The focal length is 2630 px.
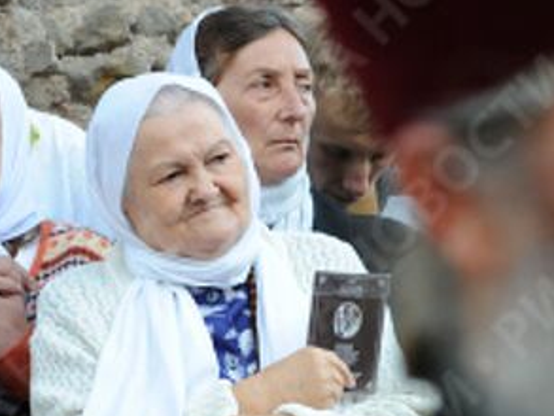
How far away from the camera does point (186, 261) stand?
5074mm

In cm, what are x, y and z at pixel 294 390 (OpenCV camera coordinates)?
(3, 33, 470)

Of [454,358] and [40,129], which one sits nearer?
[454,358]

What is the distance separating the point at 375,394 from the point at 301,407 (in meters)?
0.28

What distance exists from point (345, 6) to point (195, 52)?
13.1ft

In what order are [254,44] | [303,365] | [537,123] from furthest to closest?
[254,44] > [303,365] > [537,123]

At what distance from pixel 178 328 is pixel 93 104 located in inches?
120

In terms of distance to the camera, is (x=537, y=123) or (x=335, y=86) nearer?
(x=537, y=123)

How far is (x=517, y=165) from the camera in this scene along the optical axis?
200 centimetres

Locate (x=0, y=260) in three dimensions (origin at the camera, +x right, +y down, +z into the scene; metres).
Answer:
(-0.57, 0.11, 5.38)

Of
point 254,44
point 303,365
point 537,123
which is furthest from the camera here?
point 254,44

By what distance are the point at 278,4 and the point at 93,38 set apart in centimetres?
94

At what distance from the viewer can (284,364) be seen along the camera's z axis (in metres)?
4.75

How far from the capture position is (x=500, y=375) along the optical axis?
6.68 ft

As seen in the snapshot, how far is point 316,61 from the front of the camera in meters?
6.42

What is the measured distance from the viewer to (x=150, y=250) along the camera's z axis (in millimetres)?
5108

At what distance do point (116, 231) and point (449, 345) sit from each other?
3.14 m

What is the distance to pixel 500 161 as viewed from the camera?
2.01 meters

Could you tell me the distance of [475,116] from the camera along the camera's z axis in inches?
80.4

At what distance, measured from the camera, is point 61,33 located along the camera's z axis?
7.91m

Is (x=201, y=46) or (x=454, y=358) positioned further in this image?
(x=201, y=46)

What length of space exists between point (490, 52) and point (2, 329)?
3.27m

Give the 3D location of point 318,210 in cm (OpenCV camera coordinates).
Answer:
(9, 1, 593)
